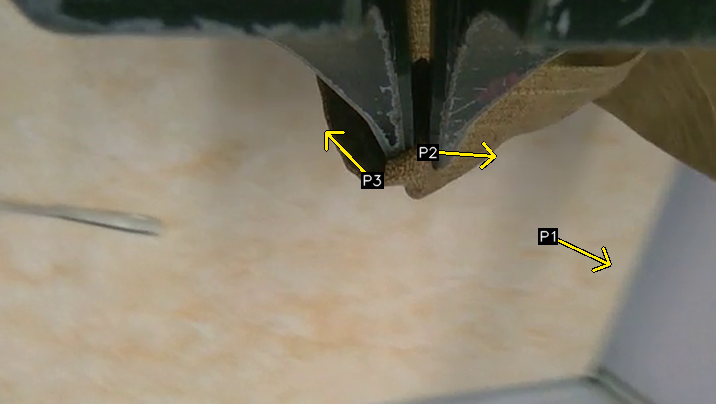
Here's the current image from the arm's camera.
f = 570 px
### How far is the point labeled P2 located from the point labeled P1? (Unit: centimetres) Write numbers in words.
twenty-seven centimetres

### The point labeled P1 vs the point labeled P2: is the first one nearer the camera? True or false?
false

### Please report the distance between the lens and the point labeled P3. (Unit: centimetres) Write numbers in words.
forty-six centimetres

